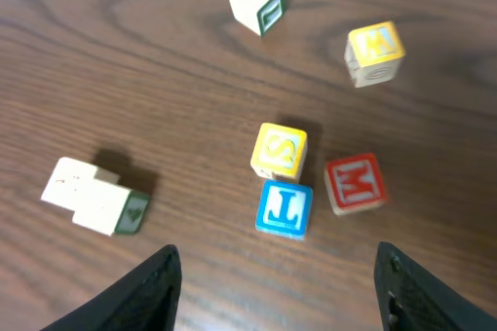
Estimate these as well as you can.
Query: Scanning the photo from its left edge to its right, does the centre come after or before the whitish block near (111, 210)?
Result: After
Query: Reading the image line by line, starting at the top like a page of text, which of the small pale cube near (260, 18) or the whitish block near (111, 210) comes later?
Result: The whitish block
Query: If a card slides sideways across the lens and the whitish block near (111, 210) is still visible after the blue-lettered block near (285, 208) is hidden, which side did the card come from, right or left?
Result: Right
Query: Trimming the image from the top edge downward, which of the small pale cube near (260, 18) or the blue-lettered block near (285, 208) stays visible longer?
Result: The blue-lettered block
